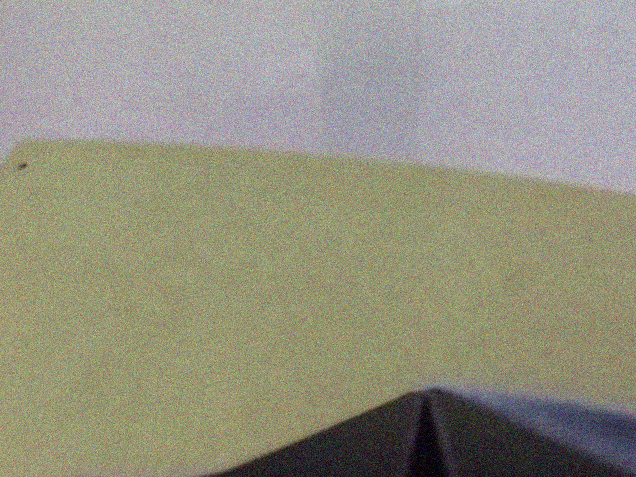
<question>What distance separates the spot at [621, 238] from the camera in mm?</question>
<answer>211</answer>
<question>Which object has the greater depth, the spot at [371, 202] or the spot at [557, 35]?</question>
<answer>spot at [557, 35]</answer>
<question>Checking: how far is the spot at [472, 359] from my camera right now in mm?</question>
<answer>177</answer>
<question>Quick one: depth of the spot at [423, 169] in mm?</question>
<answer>256</answer>
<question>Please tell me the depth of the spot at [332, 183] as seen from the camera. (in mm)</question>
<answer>254</answer>
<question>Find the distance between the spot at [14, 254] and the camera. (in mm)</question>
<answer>244</answer>
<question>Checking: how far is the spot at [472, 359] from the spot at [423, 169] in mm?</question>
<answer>109</answer>
